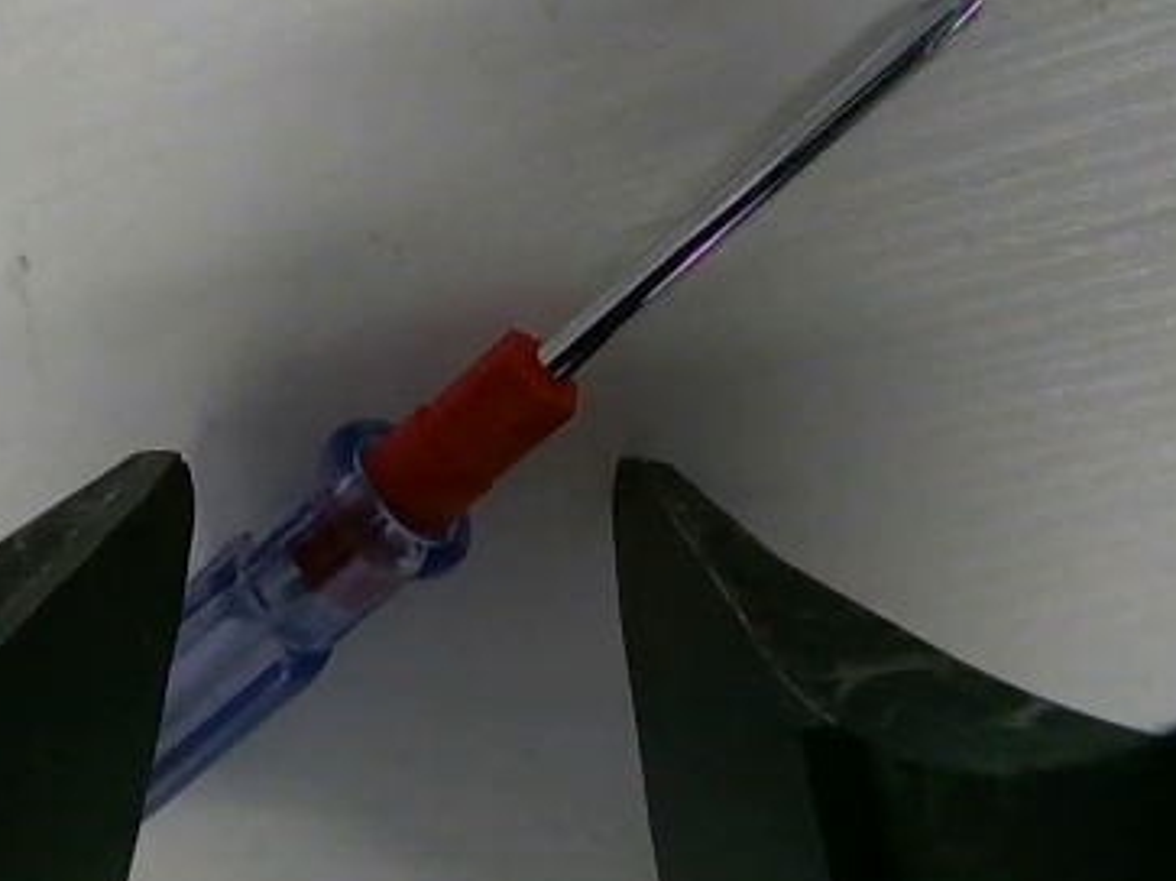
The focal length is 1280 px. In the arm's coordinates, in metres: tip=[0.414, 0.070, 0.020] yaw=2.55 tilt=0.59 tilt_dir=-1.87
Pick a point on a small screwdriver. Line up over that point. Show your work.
Small screwdriver: pixel (474, 425)
Where the gripper would land: (396, 488)
Gap right in the image ≈ 0.012 m
Gap up in the image ≈ 0.011 m
Image right, in the arm's axes = (cos(yaw), sin(yaw)) = (cos(2.55), sin(2.55)) = (-0.830, 0.558)
Image up, in the arm's axes = (-sin(yaw), cos(yaw)) = (-0.558, -0.830)
Move = gap right × image right + gap up × image up = 0.012 × (-0.830, 0.558) + 0.011 × (-0.558, -0.830) = (-0.016, -0.002) m
Goal = tip + move = (0.414, 0.070) + (-0.016, -0.002) = (0.398, 0.068) m
Length of the move = √((-0.016)² + (-0.002)²) = 0.016 m
Lined up to begin with (within 0.02 m)? 0.016 < 0.02, so yes
